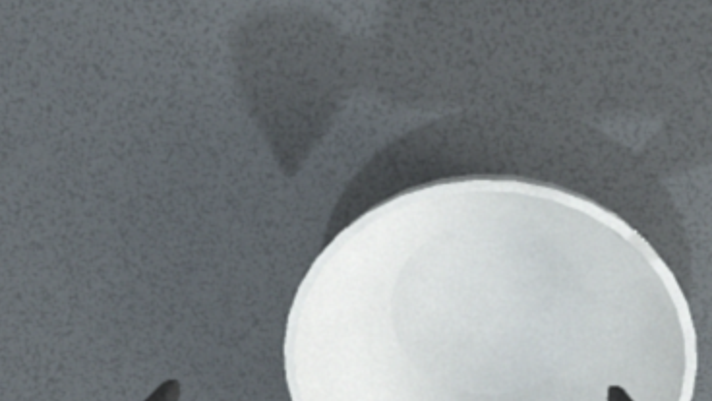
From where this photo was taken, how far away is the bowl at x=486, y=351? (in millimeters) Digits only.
273
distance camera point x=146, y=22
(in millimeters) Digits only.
252
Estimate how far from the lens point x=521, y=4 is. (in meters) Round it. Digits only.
0.23
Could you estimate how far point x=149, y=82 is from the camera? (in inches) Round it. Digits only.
10
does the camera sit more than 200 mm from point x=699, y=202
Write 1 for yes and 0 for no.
1
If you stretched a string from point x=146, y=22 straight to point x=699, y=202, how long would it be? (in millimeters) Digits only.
177
